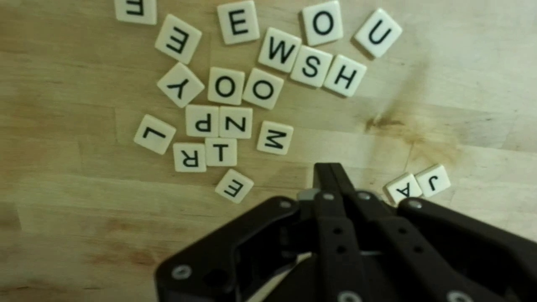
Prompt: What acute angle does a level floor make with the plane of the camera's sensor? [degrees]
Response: about 25°

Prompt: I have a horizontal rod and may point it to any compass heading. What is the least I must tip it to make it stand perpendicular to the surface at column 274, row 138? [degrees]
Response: about 89°

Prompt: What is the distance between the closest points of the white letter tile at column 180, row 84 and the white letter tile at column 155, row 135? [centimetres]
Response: about 1.3cm

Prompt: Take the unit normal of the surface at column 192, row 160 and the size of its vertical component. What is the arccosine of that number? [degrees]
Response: about 1°

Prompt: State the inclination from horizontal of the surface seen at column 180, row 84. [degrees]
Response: about 1°

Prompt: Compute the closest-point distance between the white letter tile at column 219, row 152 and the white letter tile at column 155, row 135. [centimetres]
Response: about 1.8cm

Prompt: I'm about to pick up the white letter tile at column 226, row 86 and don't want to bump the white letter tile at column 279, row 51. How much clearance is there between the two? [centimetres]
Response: about 1.0cm

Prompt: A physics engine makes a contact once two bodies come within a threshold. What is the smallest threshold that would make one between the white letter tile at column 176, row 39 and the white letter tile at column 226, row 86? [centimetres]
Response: about 1.1cm

